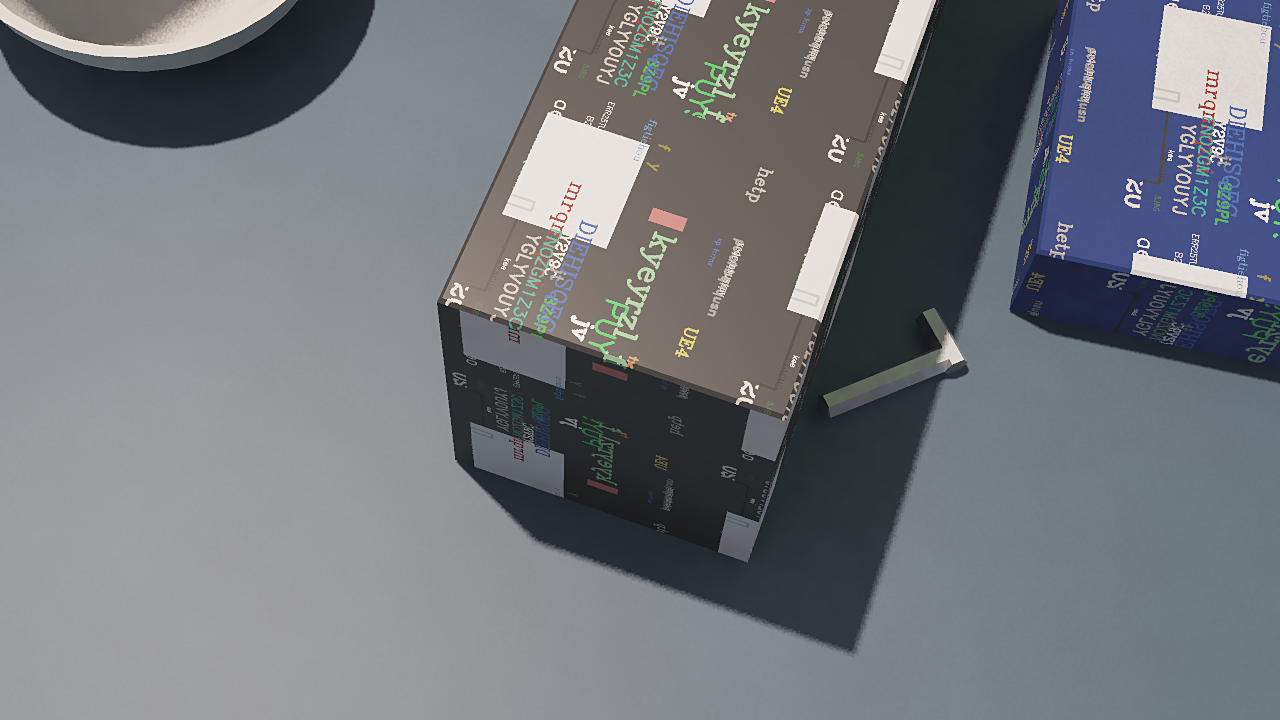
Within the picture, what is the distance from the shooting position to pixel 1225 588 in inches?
16.61

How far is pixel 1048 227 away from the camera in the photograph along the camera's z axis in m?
0.427

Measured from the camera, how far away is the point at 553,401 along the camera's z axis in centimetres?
38.0

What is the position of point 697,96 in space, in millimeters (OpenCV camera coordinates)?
(11, -52, 380)

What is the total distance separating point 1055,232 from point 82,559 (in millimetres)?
226

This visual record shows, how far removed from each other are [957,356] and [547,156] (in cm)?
11.9

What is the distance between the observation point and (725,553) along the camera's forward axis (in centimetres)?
41.9

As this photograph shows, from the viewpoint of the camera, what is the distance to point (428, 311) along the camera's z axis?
44.4cm

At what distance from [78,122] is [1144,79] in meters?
0.254

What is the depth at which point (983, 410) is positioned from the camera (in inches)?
17.26

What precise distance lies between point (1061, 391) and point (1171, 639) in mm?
62

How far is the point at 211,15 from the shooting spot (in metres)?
0.472

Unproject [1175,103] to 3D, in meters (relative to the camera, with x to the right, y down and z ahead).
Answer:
(0.124, -0.060, 0.443)

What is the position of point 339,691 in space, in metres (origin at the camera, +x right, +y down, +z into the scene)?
(-0.064, 0.070, 0.404)

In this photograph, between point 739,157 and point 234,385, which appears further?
point 234,385

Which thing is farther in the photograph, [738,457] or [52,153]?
[52,153]

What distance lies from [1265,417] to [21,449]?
0.927ft

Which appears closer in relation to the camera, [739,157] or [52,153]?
[739,157]

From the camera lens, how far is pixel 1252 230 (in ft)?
1.406

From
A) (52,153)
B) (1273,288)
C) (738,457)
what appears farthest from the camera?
(52,153)

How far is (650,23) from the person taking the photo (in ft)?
1.270

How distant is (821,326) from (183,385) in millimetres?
153

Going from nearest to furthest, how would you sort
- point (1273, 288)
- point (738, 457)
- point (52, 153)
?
point (738, 457) < point (1273, 288) < point (52, 153)
